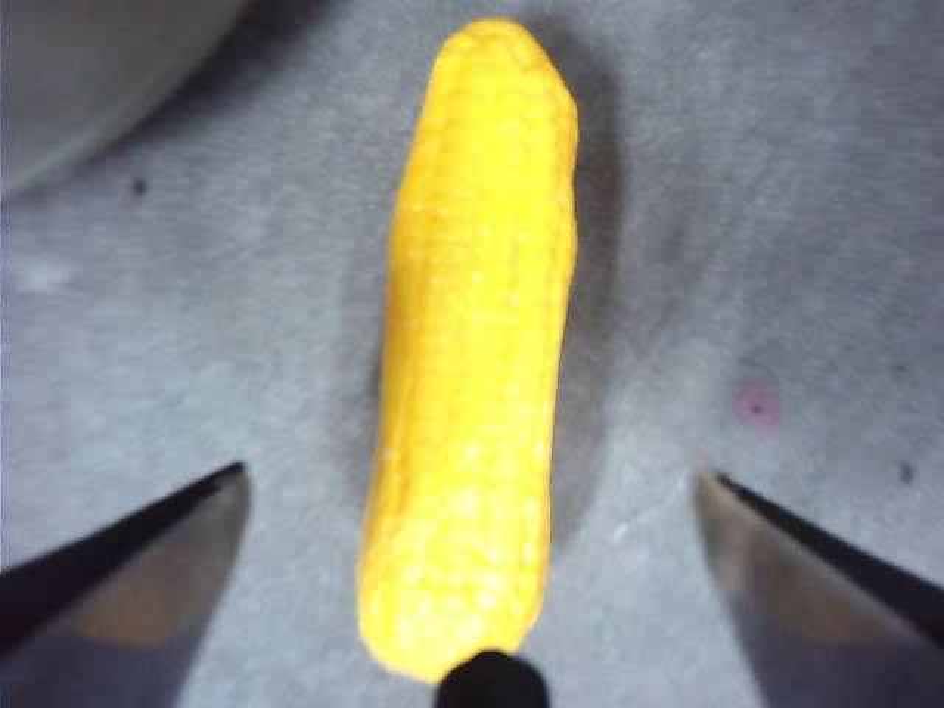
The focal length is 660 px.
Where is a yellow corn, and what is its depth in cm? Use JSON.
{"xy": [483, 242], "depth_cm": 13.2}
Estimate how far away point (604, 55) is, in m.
0.152
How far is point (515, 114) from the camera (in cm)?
13.2
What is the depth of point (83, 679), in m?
0.082
